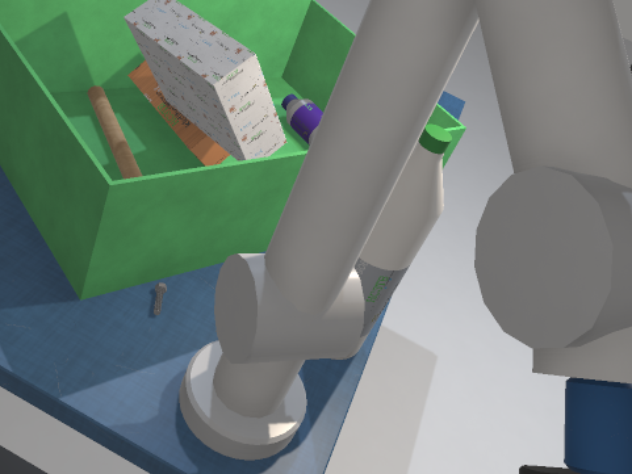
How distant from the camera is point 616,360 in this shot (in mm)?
396

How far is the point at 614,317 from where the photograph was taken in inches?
15.18

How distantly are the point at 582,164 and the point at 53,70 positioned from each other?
87.1 centimetres

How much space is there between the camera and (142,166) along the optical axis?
103.8 cm

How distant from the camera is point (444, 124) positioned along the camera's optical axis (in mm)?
1141

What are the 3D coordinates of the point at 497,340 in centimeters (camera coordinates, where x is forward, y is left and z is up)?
(204.5, -49.2, -28.0)

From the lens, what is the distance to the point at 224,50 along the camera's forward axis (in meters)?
0.859

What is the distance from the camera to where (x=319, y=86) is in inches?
52.11

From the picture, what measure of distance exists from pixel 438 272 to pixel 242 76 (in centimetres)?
143.2

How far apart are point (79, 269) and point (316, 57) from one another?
0.675 metres

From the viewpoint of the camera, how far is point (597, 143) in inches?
16.02

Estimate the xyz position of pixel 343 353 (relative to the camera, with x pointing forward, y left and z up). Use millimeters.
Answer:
(708, -26, -110)

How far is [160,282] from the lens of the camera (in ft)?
2.860

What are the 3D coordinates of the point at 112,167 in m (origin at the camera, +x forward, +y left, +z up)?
(1.011, 0.285, 0.097)

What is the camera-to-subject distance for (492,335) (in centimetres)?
205.4

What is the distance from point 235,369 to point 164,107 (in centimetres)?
49.2
